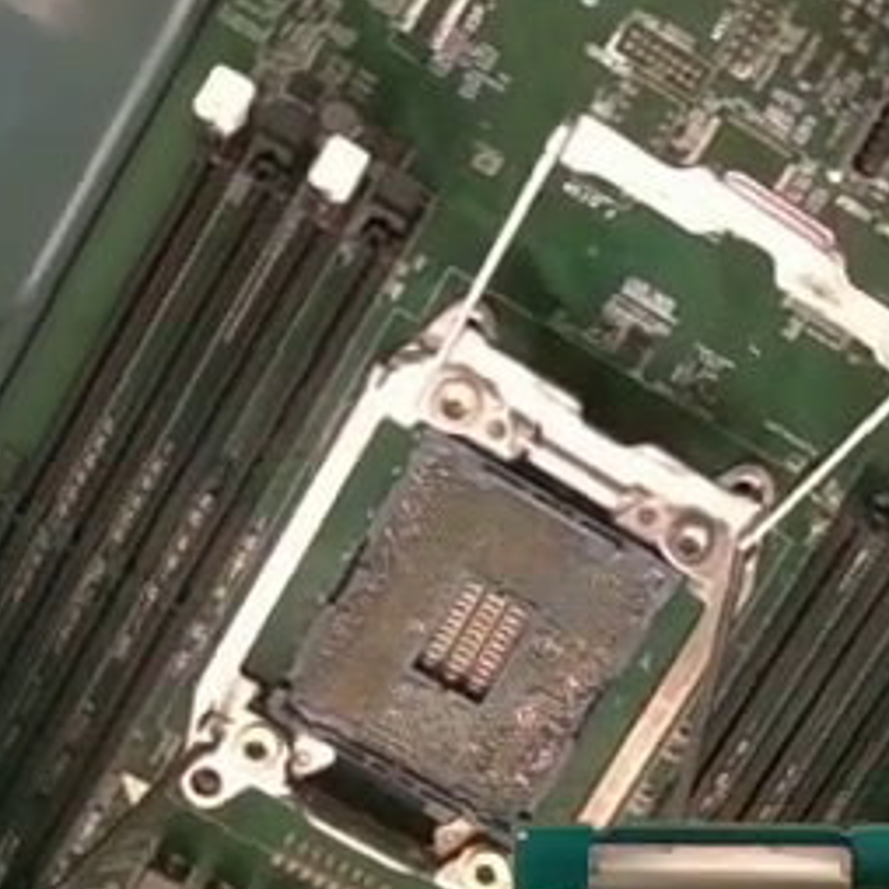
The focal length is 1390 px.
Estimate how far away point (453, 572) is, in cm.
24.3
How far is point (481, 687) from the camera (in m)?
0.247
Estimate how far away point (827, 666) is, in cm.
24.9
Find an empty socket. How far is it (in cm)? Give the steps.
Location: (477, 631)
Opposite edges: (378, 777), (557, 501)
Size in pixels = √((557 − 378)² + (777 − 501)²) = 329 px
Actual size ≈ 5.9 cm
Distance from the camera = focal length × actual size / size in pixels = 1390 × 5.9 / 329 = 24.9 cm
